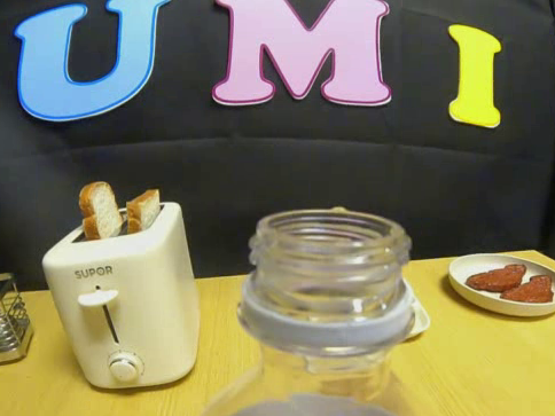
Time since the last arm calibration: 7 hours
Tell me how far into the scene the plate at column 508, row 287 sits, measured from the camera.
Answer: 47.8 cm, roughly.
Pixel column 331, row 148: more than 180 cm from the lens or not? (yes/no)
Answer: no
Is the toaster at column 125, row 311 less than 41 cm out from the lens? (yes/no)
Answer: yes
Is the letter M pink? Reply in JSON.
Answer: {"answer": "yes"}
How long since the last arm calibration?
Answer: The arm was last calibrated 7 hours ago.
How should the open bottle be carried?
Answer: Upright, with a gentle grip.
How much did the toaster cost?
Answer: I can't tell the toaster's price from the photo.
